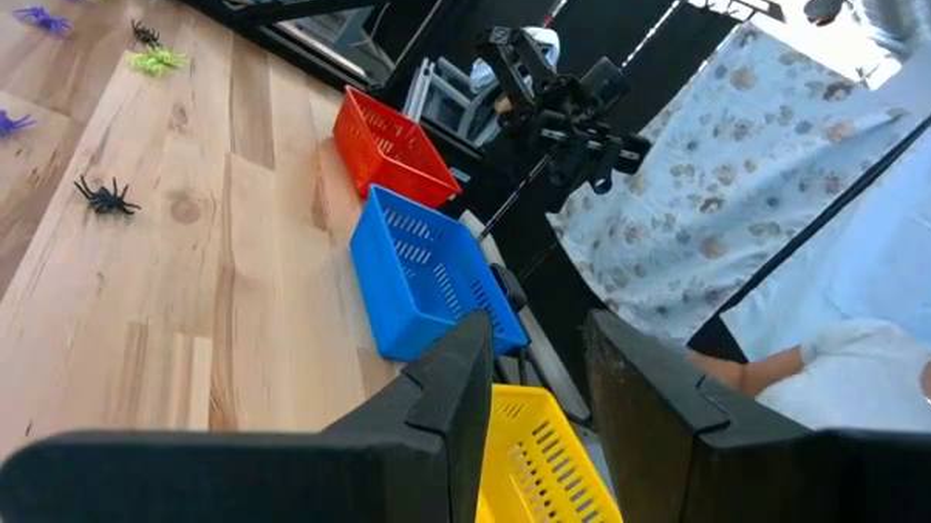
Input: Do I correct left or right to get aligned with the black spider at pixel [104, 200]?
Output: For the black spider at pixel [104, 200], it's left.
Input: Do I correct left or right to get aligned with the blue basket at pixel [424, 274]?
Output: For the blue basket at pixel [424, 274], it's left.
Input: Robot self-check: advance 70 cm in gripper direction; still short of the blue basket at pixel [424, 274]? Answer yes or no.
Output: No
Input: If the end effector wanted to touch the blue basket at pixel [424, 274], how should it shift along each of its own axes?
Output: Move 8.3 cm to the left, 13.2 cm down and 34.8 cm forward.
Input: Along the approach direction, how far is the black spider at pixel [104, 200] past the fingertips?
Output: The black spider at pixel [104, 200]: 19.4 cm.
